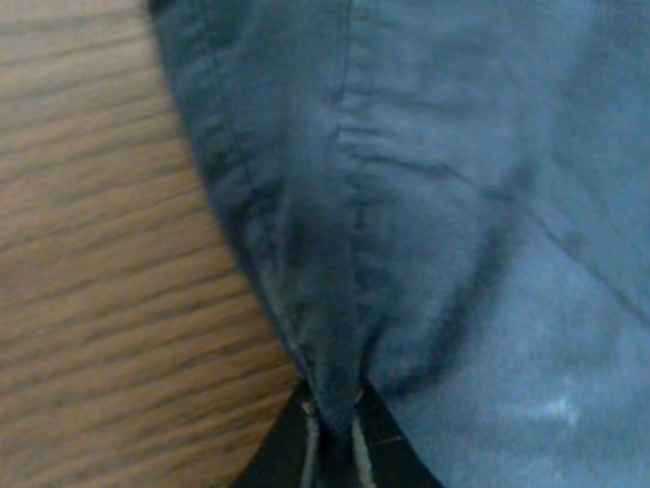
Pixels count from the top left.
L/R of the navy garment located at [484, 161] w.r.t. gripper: Right.
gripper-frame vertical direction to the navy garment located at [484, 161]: Up.
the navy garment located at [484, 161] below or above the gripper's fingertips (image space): Above.
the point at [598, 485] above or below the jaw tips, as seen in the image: Below.
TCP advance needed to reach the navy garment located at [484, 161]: 1.7 inches.
